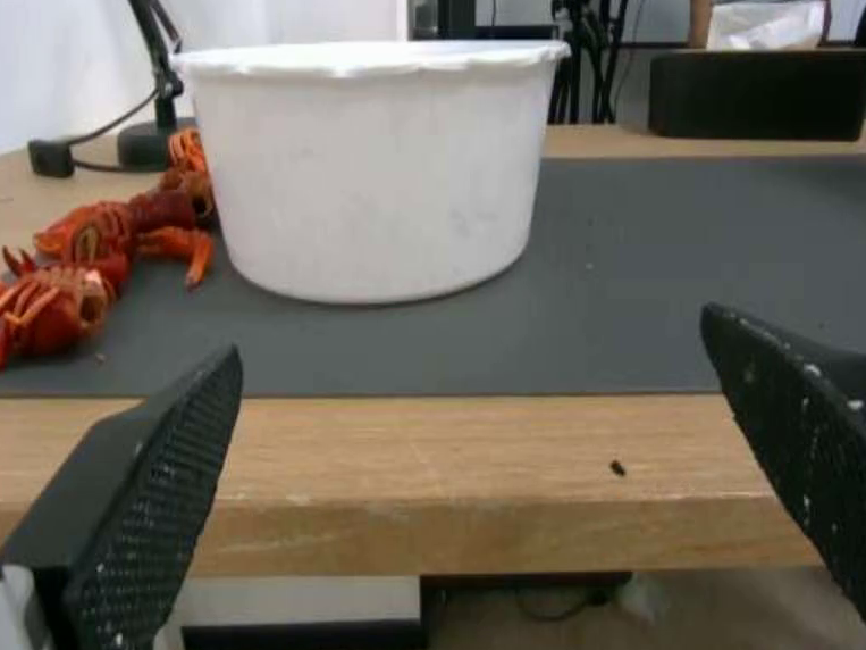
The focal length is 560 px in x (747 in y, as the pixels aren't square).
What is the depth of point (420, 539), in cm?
16.8
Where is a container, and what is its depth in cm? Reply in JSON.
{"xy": [375, 166], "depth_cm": 24.3}
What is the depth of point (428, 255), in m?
0.267
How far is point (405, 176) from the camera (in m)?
0.246
